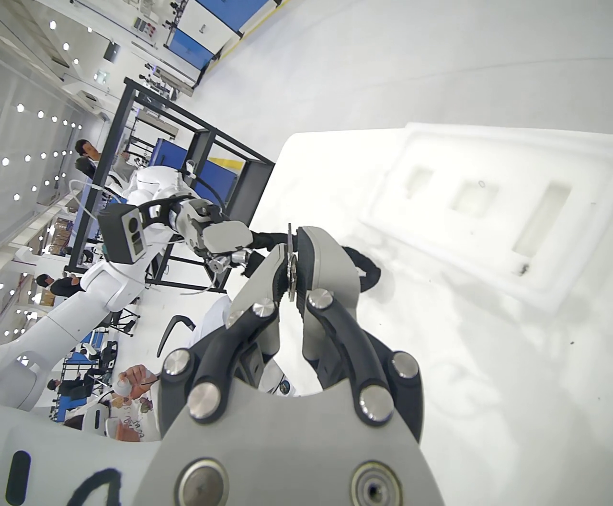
Work out whether the key seen at 289,260 or the spot at 79,113 is the more distant one. Answer: spot at 79,113
Could you estimate how far the spot at 155,327 is from the camera (m)? Just the number. Answer: 3.34
Which one is farther, camera-wise: the spot at 520,351 or the spot at 343,329? Answer: spot at 520,351
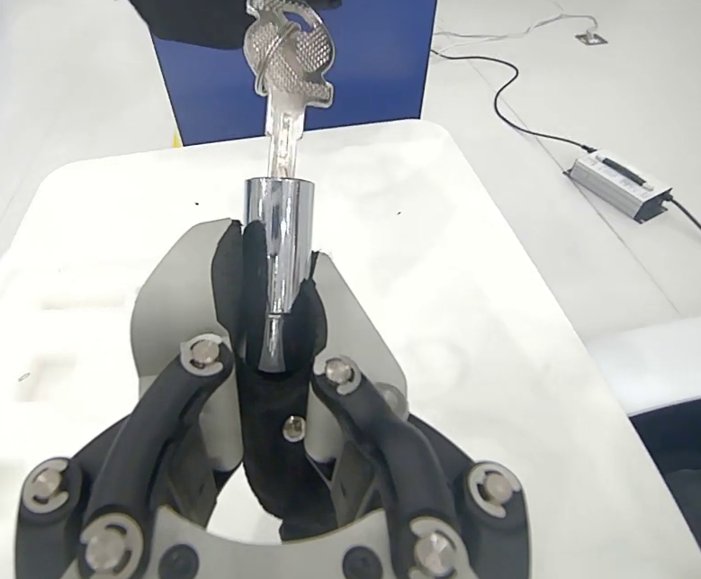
Work out whether the white table seen at 489,285 or the chrome lock cylinder seen at 279,229 is the more distant one. Answer: white table
Could you estimate how far the spot at 85,50 is from the camera (m)? Just the number. Answer: 2.26
Which one is farther, camera-wise: the blue cabinet seen at 372,14 or the silver key seen at 290,59? Answer: blue cabinet
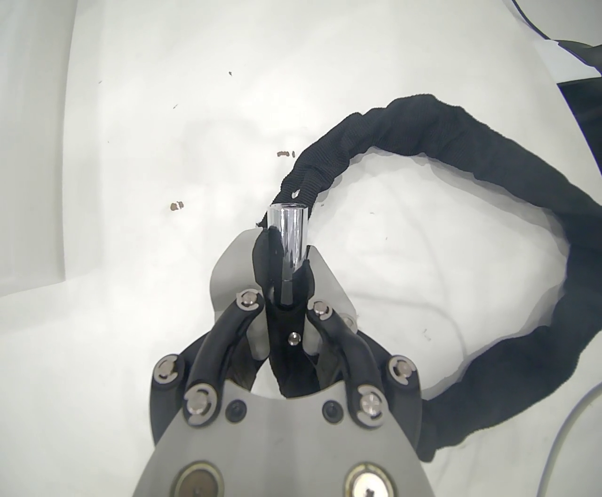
Work out whether the chrome lock cylinder seen at 288,232 or the spot at 164,303 is the more distant one. Answer: spot at 164,303
Could you estimate how far the spot at 486,38 is from the camera (m)? Just the number. Answer: 0.15
Which one is farther, camera-wise: the spot at 518,264 or the spot at 79,198? Answer: spot at 79,198
